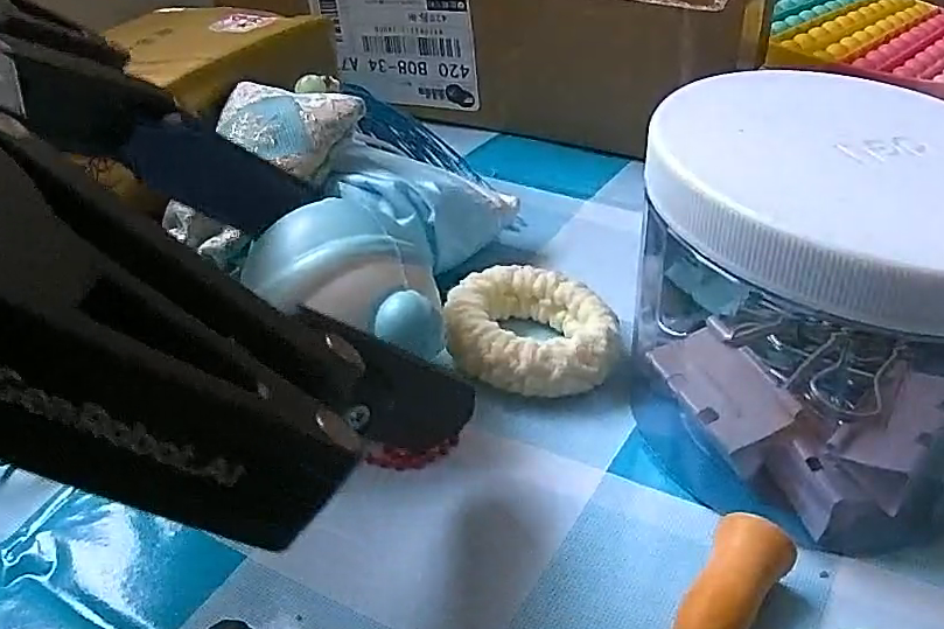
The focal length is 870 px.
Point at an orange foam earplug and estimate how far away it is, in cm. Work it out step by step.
Position in the image: (734, 593)
Endpoints: (694, 580), (761, 611)
Size in pixels = √((761 − 694)² + (611 − 580)²) = 74 px
Actual size ≈ 1.4 cm
Depth = focal length × actual size ÷ size in pixels = 870 × 1.4 ÷ 74 = 16.5 cm
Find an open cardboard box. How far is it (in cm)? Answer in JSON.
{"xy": [530, 9], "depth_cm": 27.9}
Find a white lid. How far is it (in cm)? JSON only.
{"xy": [857, 313], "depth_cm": 13.6}
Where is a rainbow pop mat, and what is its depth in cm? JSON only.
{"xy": [903, 39], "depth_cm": 41.7}
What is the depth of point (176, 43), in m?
0.244
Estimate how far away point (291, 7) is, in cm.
31.2
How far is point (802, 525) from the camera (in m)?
0.173
